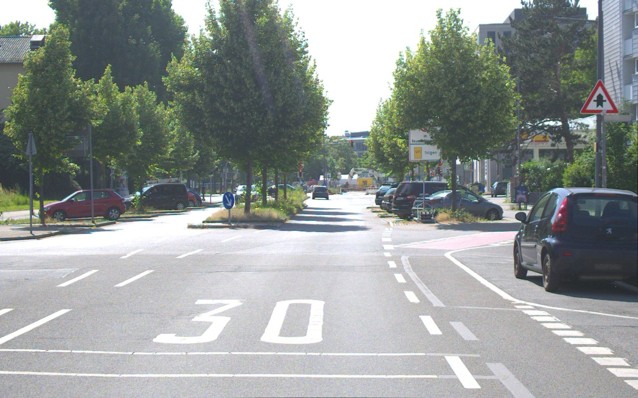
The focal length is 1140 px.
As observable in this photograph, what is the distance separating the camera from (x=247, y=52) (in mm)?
42861

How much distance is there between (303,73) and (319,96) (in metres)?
2.66

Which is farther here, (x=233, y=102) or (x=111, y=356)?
(x=233, y=102)

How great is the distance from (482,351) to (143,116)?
46308mm

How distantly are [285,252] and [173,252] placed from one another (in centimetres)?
240

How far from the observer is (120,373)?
916 cm

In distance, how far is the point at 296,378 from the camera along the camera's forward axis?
895 cm

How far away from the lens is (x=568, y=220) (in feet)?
51.5

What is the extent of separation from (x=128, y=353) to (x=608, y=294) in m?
8.05

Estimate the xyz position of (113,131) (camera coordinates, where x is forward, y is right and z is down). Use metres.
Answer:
(54.71, -9.76, -3.04)

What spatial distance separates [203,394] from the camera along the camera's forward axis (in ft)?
27.2

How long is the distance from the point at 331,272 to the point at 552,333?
8.00m

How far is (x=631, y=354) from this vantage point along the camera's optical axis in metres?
10.1

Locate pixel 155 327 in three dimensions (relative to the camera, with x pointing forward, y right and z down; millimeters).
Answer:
(11877, -1690, 1379)

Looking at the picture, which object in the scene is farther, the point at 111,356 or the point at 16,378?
the point at 111,356

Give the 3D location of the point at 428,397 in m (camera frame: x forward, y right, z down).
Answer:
(8.13, 0.80, 1.44)

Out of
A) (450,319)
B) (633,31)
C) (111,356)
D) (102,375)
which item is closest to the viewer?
(102,375)

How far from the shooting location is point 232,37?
43.0 m

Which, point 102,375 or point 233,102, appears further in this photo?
point 233,102

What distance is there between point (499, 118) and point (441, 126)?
2.26 metres

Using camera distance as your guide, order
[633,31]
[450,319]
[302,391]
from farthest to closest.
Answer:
1. [633,31]
2. [450,319]
3. [302,391]

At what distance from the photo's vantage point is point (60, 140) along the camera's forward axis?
42.7m

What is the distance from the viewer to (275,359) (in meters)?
9.82
